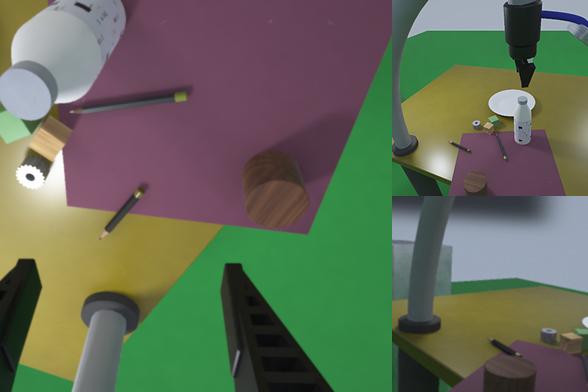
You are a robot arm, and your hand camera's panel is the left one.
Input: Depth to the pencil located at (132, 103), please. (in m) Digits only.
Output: 0.39
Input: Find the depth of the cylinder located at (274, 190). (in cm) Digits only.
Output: 39
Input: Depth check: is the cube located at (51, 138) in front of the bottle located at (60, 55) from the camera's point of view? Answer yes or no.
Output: No
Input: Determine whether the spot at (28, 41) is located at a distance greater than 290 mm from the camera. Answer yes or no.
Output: No
